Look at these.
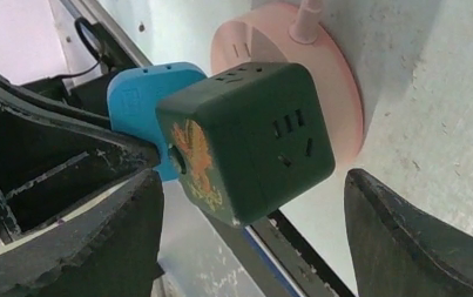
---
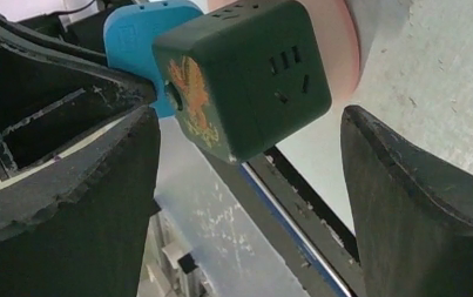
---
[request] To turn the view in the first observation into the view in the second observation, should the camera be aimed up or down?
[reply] down
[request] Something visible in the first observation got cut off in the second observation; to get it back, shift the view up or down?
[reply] up
